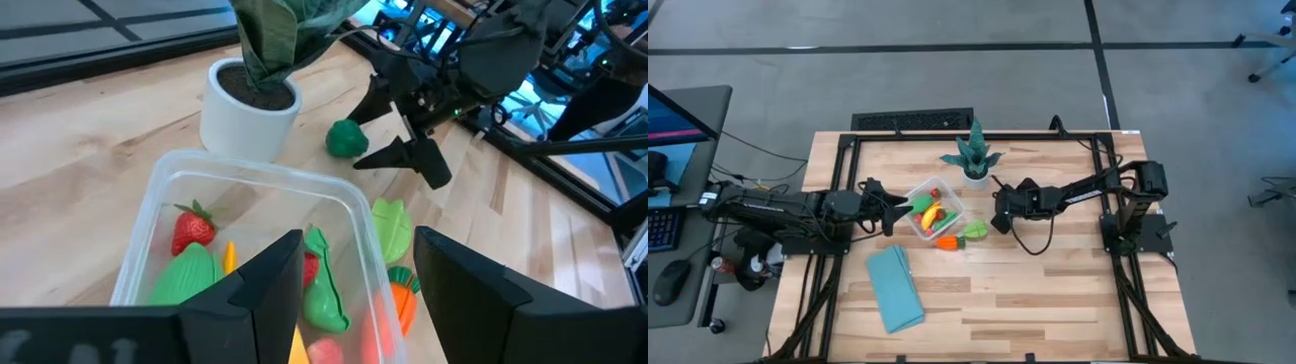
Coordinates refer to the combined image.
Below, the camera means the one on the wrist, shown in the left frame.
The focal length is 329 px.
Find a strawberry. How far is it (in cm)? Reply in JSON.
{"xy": [193, 228], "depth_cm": 24.4}
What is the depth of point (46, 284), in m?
0.210
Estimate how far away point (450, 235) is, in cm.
41.5
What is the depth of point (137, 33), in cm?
183.7
